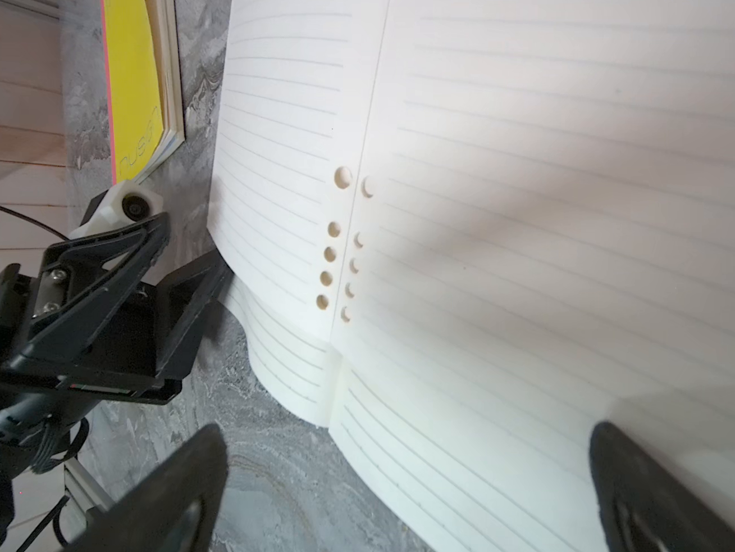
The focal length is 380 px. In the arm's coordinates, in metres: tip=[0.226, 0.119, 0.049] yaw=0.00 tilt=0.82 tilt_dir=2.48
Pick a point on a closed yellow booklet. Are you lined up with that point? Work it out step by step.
Closed yellow booklet: at (133, 62)
Going straight down, the gripper lands at: (484, 401)
Offset right in the image ≈ -0.351 m
Offset up in the image ≈ 0.194 m
Image right, in the arm's axes = (cos(yaw), sin(yaw)) = (cos(0.00), sin(0.00)) = (1.000, 0.000)
Image up, in the arm's axes = (-sin(yaw), cos(yaw)) = (0.000, 1.000)
Move = offset right × image right + offset up × image up = -0.351 × (1.000, 0.000) + 0.194 × (0.000, 1.000) = (-0.351, 0.194) m
Goal = tip + move = (0.226, 0.119) + (-0.351, 0.194) = (-0.125, 0.313) m
Length of the move = √((-0.351)² + 0.194²) = 0.401 m
Lined up (within 0.02 m)? 0.401 ≥ 0.02, so no
